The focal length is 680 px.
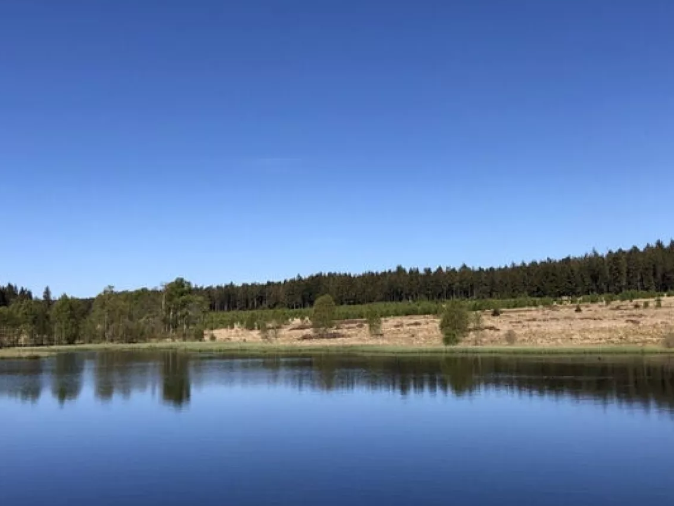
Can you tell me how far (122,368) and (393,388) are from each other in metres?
36.0

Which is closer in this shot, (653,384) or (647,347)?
(653,384)

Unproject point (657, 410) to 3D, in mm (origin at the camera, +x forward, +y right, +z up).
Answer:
(38194, 17773, -8715)

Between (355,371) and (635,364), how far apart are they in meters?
25.7

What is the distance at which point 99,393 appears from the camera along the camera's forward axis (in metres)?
51.0

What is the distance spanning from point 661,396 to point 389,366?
30.9 meters

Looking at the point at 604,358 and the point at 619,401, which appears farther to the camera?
the point at 604,358

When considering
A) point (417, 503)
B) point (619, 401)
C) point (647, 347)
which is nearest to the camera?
point (417, 503)

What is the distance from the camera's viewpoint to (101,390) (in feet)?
173

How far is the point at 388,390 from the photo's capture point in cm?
5010

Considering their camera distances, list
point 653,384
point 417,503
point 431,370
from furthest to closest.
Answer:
1. point 431,370
2. point 653,384
3. point 417,503

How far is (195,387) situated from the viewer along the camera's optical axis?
179 feet

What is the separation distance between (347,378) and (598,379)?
66.0 ft

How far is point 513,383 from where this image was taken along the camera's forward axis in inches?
2059

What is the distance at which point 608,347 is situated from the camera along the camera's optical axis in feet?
259

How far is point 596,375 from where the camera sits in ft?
183

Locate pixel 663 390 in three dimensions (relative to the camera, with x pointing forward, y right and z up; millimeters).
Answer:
(46035, 21793, -9168)

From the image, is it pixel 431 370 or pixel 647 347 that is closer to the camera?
pixel 431 370

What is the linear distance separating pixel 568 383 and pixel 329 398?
18.5 meters

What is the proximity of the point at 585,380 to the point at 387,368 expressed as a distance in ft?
64.9

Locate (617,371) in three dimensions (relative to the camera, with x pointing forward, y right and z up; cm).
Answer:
(5834, 2379, -1003)

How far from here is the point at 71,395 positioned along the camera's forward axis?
164 feet

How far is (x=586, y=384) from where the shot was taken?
5007 cm
